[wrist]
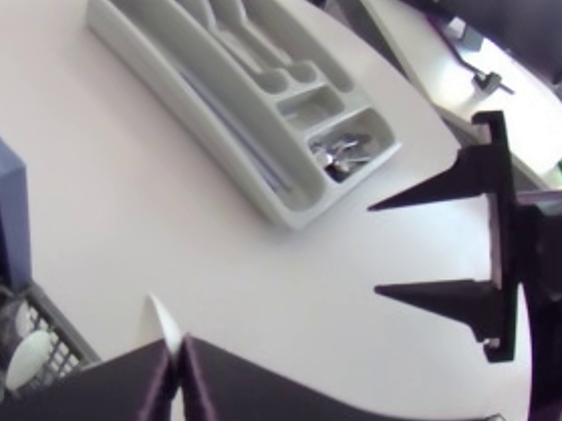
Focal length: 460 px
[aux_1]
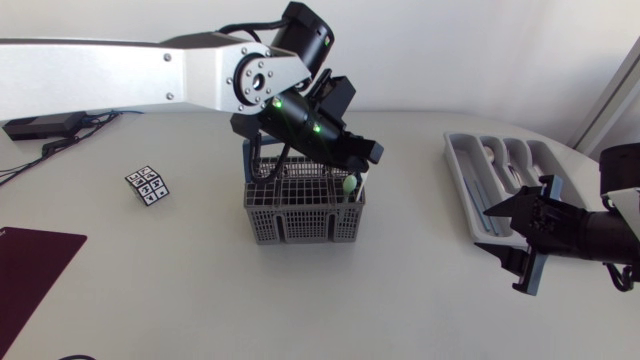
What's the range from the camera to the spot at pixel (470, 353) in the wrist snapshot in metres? It's roughly 0.500 m from the lens.
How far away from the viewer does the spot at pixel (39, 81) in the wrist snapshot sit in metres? Its depth is about 0.385 m.
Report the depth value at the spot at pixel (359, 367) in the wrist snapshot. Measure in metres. About 0.398 m.
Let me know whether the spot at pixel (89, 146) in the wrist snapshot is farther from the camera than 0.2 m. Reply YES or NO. YES
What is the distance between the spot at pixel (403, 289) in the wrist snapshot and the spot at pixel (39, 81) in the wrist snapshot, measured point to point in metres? Around 0.371 m, point to point.
